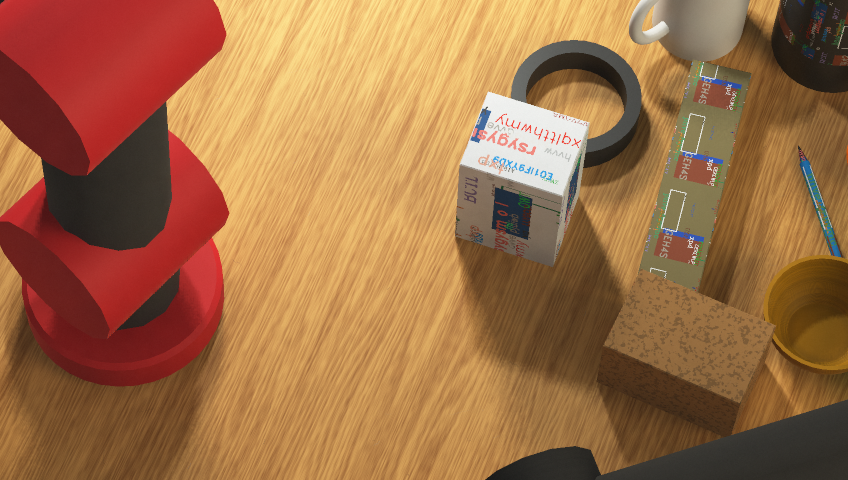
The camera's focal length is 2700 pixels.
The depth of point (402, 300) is 1.97 m.
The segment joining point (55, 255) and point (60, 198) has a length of 0.05 m.
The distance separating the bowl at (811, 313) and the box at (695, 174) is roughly 0.13 m.
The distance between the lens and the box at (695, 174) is 1.98 m.
